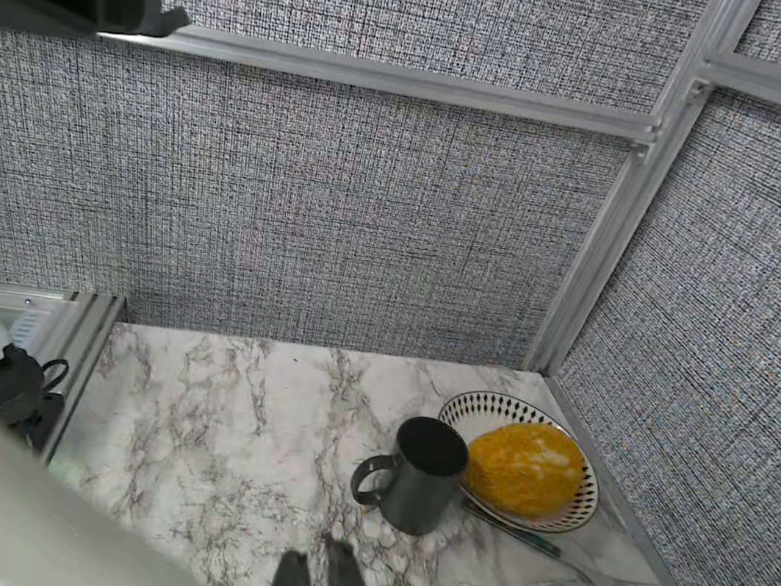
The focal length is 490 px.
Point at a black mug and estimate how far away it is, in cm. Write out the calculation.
Pixel: (417, 492)
Opposite edges: (384, 514), (445, 424)
Size in the image = √((445 - 384)² + (514 - 424)²) = 109 px
Physical size ≈ 11.8 cm
Depth = focal length · physical size / size in the image = 490 · 11.8 / 109 = 53.0 cm
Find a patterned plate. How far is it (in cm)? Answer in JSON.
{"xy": [476, 412], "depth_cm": 71.1}
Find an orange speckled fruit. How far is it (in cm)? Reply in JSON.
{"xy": [524, 473], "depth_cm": 57.4}
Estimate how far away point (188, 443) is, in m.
0.601
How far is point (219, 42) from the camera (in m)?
0.598
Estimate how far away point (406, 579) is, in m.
0.519
